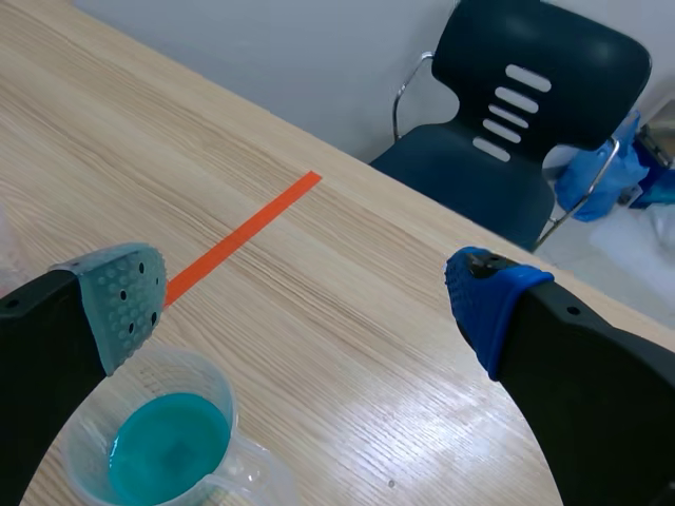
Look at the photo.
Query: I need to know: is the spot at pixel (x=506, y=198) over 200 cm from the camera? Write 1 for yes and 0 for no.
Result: 0
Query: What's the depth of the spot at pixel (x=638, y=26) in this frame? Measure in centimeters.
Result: roughly 111.8 cm
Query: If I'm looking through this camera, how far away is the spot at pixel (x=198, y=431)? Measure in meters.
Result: roughly 0.302 m
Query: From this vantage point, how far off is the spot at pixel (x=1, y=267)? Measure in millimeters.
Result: roughly 372 mm
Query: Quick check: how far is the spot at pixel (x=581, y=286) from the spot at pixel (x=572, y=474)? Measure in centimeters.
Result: roughly 45.8 cm
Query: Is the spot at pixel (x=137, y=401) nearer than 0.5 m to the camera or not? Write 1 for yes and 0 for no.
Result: 1
